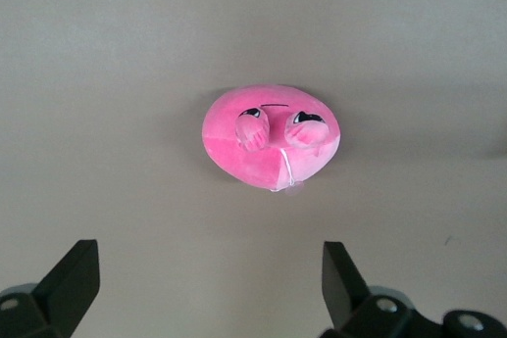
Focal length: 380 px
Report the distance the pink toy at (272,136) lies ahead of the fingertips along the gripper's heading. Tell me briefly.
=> 309 millimetres.
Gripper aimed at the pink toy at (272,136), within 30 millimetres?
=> no
